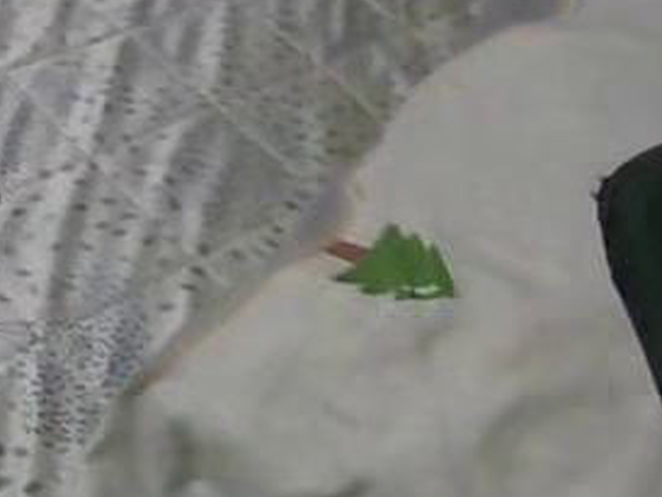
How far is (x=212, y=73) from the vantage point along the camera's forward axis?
67.0 centimetres

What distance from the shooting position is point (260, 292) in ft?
1.345

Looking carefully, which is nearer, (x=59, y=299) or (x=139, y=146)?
(x=59, y=299)

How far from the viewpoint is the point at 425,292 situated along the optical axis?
15.55 inches

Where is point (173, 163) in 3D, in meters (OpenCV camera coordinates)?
(-0.098, -0.052, 0.604)

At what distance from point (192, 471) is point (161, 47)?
35.5cm

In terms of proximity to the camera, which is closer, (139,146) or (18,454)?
(18,454)

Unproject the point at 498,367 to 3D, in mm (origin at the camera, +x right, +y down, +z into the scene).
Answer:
(59, 42, 374)

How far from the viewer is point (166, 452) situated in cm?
41.7

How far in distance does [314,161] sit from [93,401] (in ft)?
0.730

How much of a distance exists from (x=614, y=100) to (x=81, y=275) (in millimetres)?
285

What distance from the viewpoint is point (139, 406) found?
0.416 metres

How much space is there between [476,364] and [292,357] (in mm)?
69

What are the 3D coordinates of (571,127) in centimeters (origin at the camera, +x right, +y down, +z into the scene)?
(10.5, -5.4, 44.9)

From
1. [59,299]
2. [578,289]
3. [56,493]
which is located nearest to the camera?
[578,289]

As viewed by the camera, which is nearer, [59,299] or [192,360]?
[192,360]

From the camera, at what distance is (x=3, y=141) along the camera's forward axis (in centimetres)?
58.7

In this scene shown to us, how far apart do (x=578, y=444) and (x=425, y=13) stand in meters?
0.480

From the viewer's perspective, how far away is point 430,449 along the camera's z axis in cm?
36.5

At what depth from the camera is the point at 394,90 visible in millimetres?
698

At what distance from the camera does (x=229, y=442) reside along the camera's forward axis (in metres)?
0.393

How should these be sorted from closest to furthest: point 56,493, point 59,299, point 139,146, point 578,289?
point 578,289
point 56,493
point 59,299
point 139,146

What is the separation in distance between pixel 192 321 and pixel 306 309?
147mm
